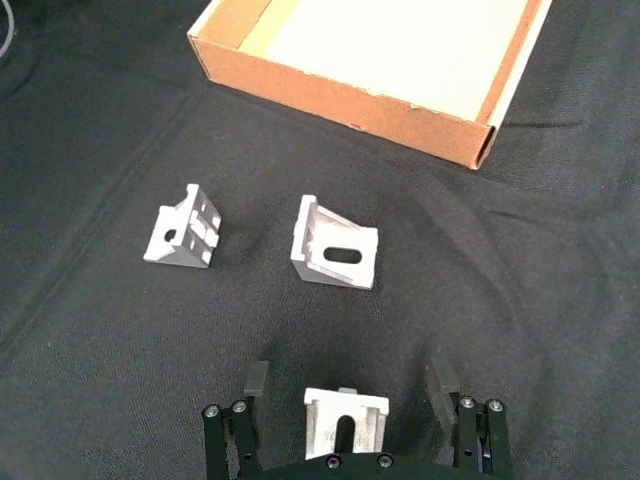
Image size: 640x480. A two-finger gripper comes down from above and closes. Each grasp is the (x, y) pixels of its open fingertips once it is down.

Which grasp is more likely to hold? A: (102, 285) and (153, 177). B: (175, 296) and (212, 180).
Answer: B

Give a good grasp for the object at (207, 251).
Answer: [[153, 227], [230, 237]]

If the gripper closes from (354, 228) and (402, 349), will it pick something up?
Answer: No

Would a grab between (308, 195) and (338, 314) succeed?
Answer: Yes

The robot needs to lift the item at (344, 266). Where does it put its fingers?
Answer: [[322, 301], [342, 206]]

